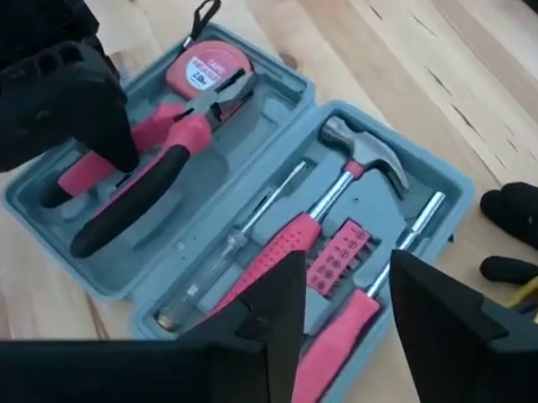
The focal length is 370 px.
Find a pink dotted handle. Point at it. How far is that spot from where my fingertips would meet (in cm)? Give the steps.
Where the fingertips would meet: at (347, 264), depth ≈ 10.9 cm
Pink dotted handle: at (296, 237), depth ≈ 23.2 cm
Ahead = object depth - fingertip depth = 23.2 - 10.9 = 12.3 cm
Right of the fingertips ≈ -2.0 cm
Down from the fingertips ≈ 0.4 cm
Distance = √(ahead² + right² + down²) = √(12.3² + (-2.0)² + 0.4²) = 12.5 cm
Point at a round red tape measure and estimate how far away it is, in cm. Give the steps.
Pixel: (211, 59)
Edge pixels: (167, 83), (238, 50)
Span in the image = √((238 - 167)² + (83 - 50)²) = 78 px
Real span ≈ 6.0 cm
Depth = focal length × real span / span in the image = 370 × 6.0 / 78 = 28.5 cm
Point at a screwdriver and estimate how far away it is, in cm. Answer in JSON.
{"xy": [326, 356], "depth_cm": 20.5}
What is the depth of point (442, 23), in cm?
32.7
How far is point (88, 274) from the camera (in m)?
0.237
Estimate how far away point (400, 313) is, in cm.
9.4
